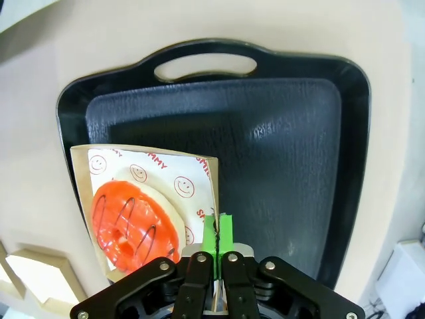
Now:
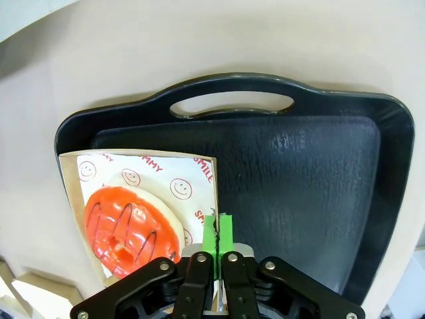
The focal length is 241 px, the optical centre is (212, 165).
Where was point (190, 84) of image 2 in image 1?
[170, 49]
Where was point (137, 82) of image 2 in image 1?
[129, 55]
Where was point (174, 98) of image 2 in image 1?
[157, 61]
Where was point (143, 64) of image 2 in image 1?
[133, 40]
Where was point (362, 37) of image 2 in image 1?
[320, 13]
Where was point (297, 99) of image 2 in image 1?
[260, 62]
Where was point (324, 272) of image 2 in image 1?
[301, 232]
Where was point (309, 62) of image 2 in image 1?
[272, 34]
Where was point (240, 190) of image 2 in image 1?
[215, 145]
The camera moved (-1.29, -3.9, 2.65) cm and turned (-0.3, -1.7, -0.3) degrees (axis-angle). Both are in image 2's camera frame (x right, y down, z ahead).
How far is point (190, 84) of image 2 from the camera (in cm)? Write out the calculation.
In image 1: (170, 49)
Lens distortion: too large to triangulate
Estimated depth: about 13.4 cm
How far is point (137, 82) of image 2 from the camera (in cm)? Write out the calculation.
In image 1: (129, 55)
Lens distortion: too large to triangulate
Estimated depth: about 17.3 cm
